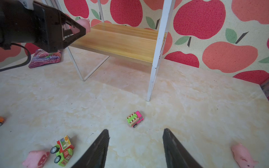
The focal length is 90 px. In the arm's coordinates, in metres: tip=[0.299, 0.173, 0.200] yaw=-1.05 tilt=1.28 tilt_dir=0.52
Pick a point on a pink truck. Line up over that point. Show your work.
Pink truck: at (134, 119)
Where the gripper would land: (134, 163)
Offset right in the image ≈ 0.001 m
Offset up in the image ≈ 0.087 m
Image right, in the arm's axes = (cos(yaw), sin(yaw)) = (cos(-1.05), sin(-1.05)) = (0.498, -0.867)
Image up, in the arm's axes = (-sin(yaw), cos(yaw)) = (0.867, 0.498)
Move = offset right * image right + offset up * image up = 0.001 * (0.498, -0.867) + 0.087 * (0.867, 0.498) = (0.076, 0.042) m
Goal = tip + move = (0.299, 0.173) + (0.076, 0.042) = (0.375, 0.215) m
Distance to move = sqrt(0.076^2 + 0.042^2) = 0.087 m
Lined up to begin with (within 0.02 m)? 0.087 >= 0.02, so no
